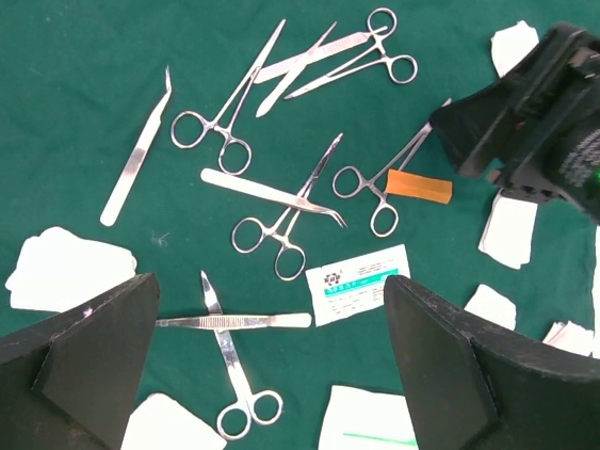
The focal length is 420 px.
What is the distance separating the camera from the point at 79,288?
0.28 m

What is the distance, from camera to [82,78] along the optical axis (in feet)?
0.94

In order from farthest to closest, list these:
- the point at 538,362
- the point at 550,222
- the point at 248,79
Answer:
the point at 550,222
the point at 248,79
the point at 538,362

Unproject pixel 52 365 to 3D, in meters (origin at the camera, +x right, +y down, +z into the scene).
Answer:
(-0.050, 0.028, 0.081)

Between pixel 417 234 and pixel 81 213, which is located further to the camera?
pixel 417 234

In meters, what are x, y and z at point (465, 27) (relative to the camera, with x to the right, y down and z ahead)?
(0.149, -0.179, 0.384)

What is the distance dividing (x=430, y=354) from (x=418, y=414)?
23 millimetres

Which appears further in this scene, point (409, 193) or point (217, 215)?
point (409, 193)

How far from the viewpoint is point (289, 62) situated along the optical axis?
0.33 m

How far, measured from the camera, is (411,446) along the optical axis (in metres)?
0.37

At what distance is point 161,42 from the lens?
0.991 ft

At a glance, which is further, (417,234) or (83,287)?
(417,234)

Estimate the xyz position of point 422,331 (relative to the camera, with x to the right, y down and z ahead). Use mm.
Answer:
(32, 28, 109)

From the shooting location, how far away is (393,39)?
1.188 ft

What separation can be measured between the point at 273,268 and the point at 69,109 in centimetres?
18.6

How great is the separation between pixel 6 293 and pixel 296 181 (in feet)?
0.72

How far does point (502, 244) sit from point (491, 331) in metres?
0.34

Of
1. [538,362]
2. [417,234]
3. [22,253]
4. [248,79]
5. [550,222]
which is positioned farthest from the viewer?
[550,222]

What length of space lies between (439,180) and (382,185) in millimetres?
56

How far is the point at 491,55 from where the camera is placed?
0.39 m

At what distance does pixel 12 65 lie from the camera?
0.27 metres

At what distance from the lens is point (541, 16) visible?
0.41 m

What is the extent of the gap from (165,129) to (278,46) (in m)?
0.11
